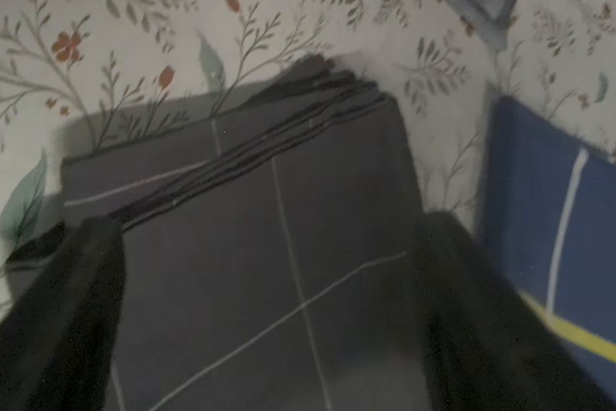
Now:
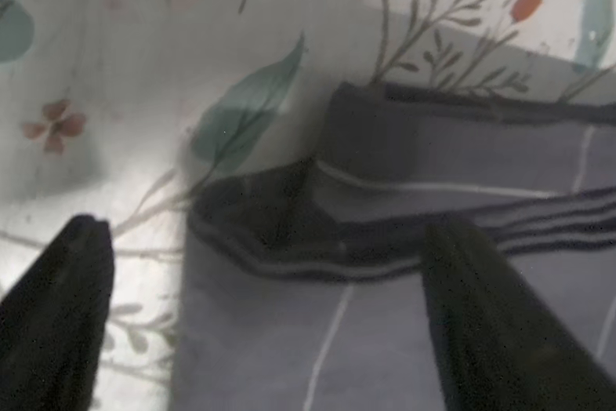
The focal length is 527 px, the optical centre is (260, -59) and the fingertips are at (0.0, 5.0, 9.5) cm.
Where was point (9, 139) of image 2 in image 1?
out of view
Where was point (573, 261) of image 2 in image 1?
[227, 188]
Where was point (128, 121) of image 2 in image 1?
out of view
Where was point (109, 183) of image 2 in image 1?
out of view
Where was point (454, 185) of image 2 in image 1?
[143, 180]
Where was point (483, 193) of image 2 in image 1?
[163, 177]
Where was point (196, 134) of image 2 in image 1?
[0, 227]
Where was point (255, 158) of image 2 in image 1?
[40, 225]
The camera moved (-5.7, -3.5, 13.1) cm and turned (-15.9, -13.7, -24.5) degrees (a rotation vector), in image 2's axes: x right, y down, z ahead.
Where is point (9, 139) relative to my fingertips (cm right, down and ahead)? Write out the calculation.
Same point in image 1: out of view, so can't triangulate
Estimated depth ≈ 10.1 cm
Right of the camera ≈ -4.8 cm
Down from the camera ≈ 3.6 cm
Offset = (right, down, depth) - fingertips = (-4.8, 3.6, 10.1) - (0.0, 5.0, 9.5) = (-4.8, -1.4, 0.6) cm
Between the fingers? maybe
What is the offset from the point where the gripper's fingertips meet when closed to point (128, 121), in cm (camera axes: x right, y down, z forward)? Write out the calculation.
Same point in image 1: out of view, so can't triangulate
Estimated depth ≈ 10.7 cm
Right of the camera ≈ -2.7 cm
Down from the camera ≈ 3.4 cm
Offset = (right, down, depth) - fingertips = (-2.7, 3.4, 10.7) - (0.0, 5.0, 9.5) = (-2.7, -1.6, 1.2) cm
Between the fingers? no
